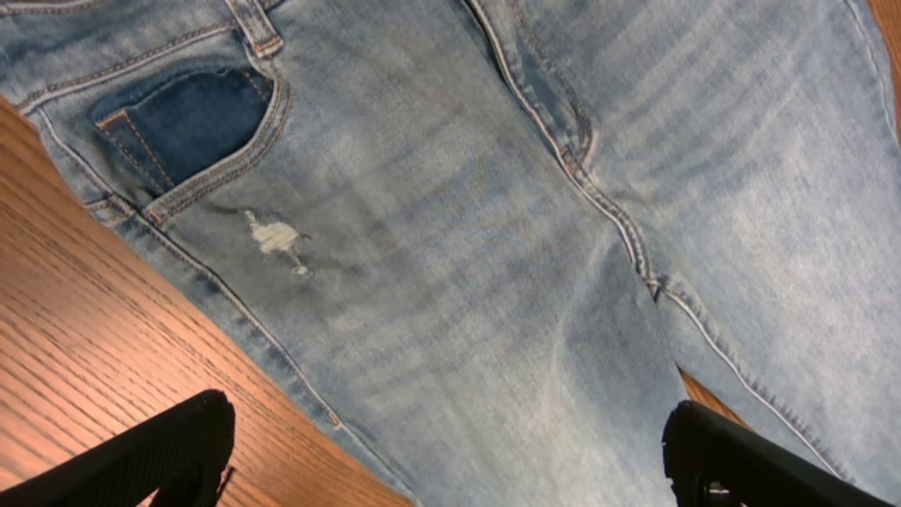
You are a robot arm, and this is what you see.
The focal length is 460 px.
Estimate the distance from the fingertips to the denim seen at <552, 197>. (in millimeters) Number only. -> 197
